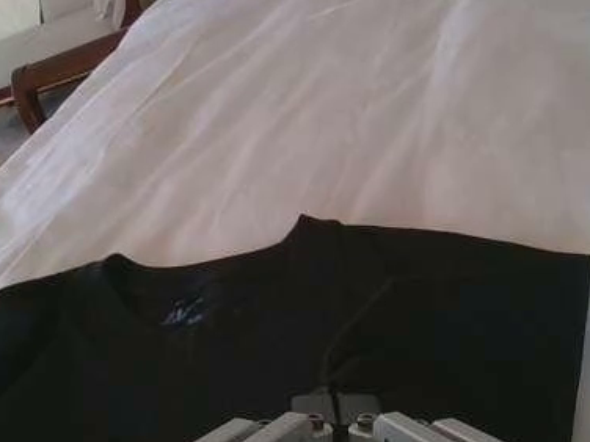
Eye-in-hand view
how far away is the spot at pixel x=46, y=32 from the camera in this shot Roughly 3392 millimetres
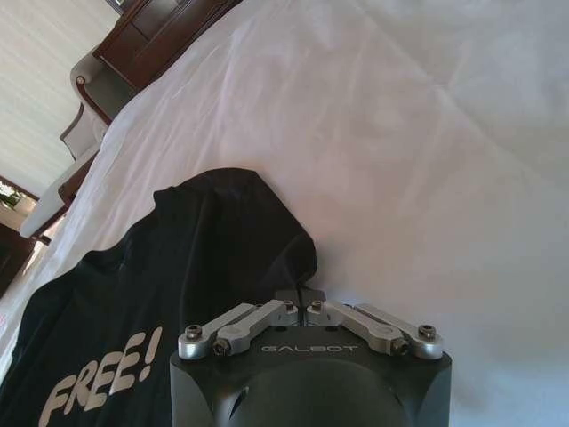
how far away is the spot at pixel x=51, y=207 from the camera in this shot Roughly 3274 millimetres
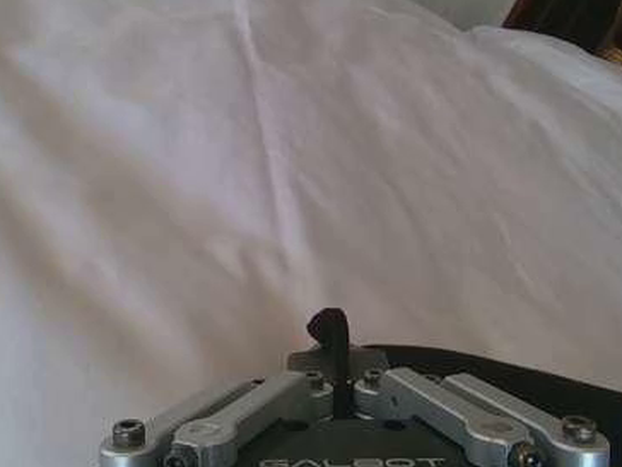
how far away is the spot at pixel x=197, y=96 from the camera in this shot Roughly 372 millimetres
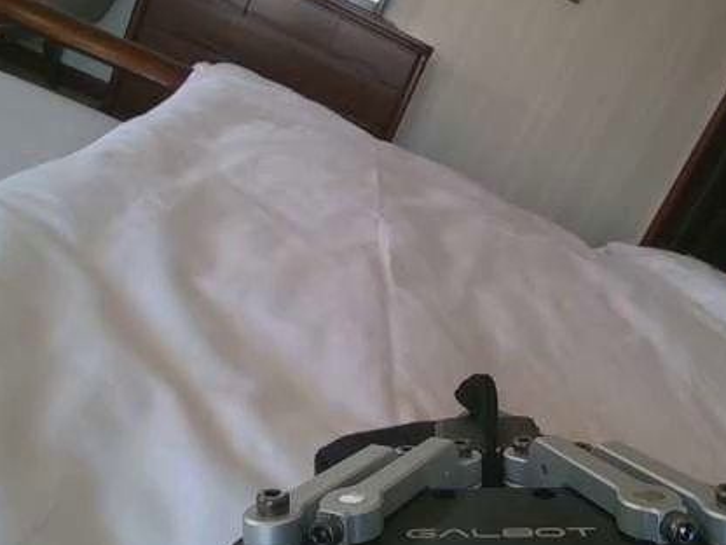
how far away is the spot at pixel x=709, y=158 from the camera in this shot Roughly 3446 millimetres
